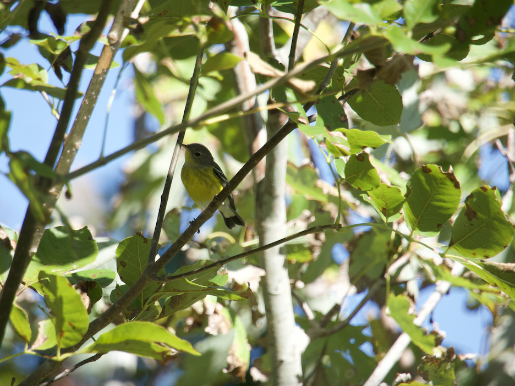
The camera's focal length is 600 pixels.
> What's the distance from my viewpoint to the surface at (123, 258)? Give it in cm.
Depth: 93.8 cm.
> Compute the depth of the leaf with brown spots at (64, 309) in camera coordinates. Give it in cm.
Around 73.4 cm.
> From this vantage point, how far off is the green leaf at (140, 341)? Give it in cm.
Maybe 70.9 cm.
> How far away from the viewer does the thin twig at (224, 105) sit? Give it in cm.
That's 64.3 cm.
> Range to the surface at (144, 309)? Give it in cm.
Roughly 92.4 cm.
